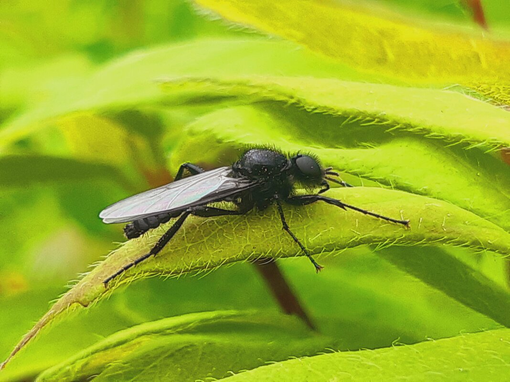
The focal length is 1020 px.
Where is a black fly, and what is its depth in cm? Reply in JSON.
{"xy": [227, 187], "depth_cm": 4.9}
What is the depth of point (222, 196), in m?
0.048
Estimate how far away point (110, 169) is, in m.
0.061
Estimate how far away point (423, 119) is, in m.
0.035
